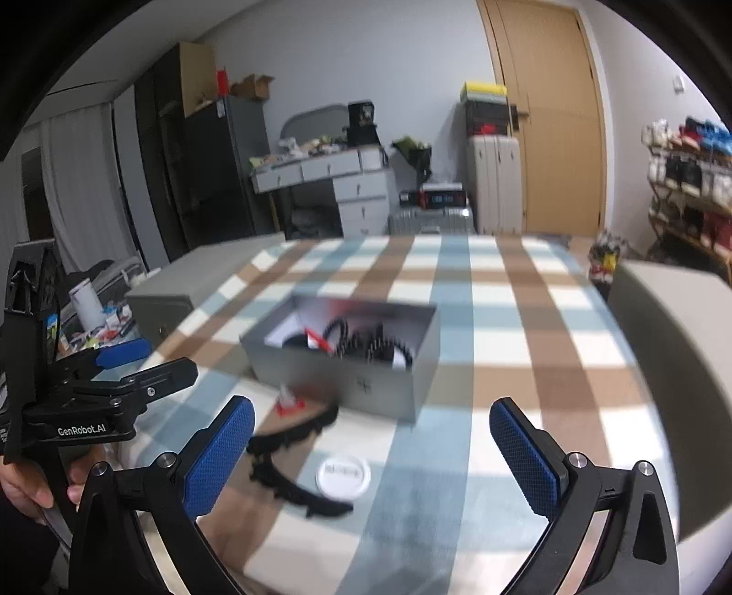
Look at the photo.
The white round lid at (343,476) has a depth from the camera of 19.1 centimetres.
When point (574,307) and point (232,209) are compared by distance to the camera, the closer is point (574,307).
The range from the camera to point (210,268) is 58.0 centimetres.
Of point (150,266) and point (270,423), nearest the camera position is point (270,423).
